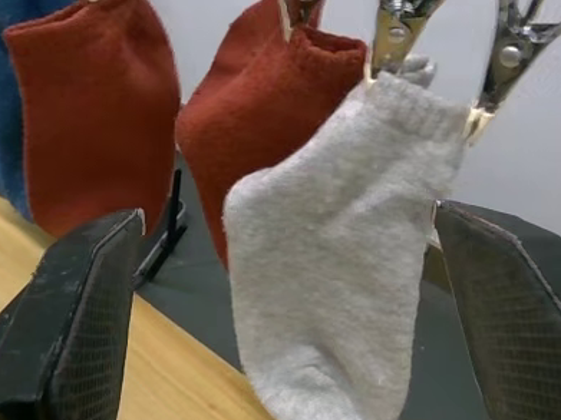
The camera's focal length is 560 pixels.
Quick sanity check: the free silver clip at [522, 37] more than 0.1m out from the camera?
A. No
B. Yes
B. Yes
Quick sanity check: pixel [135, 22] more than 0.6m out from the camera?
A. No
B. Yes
A. No
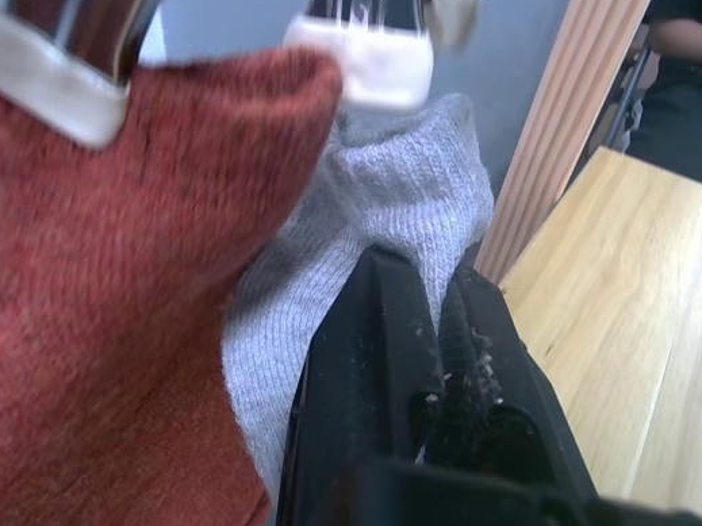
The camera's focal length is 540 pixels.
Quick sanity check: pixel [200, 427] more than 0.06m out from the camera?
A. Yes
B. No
A. Yes
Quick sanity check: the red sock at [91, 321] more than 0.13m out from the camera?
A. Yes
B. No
B. No
